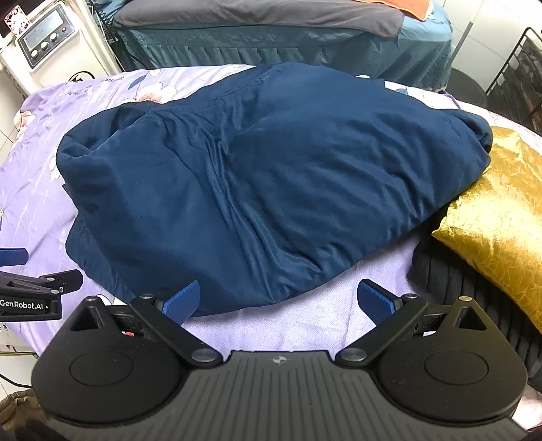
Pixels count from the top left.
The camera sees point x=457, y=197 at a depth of 9 inches.
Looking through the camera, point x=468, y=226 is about 8 inches away.
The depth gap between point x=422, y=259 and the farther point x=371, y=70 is 18 inches.
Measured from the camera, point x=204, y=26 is 30 inches away.
